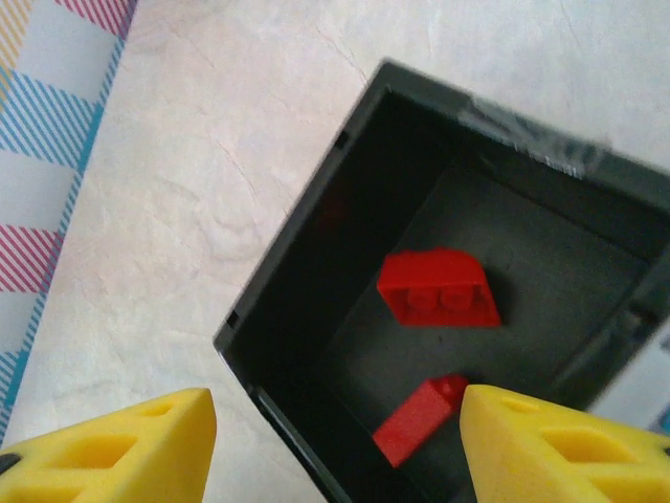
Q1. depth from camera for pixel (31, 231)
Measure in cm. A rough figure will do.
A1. 51 cm.

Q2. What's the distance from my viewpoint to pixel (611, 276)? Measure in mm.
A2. 168 mm.

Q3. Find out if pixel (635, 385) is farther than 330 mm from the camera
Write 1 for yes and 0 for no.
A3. 0

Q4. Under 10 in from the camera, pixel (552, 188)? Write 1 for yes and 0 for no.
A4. 1

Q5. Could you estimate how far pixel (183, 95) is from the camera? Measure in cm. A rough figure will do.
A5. 38 cm.

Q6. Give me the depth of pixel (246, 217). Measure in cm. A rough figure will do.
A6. 31 cm.

